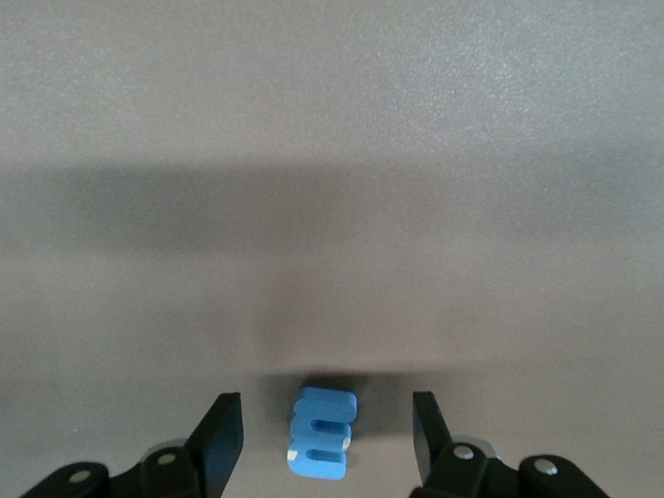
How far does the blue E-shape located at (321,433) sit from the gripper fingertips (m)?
0.010 m
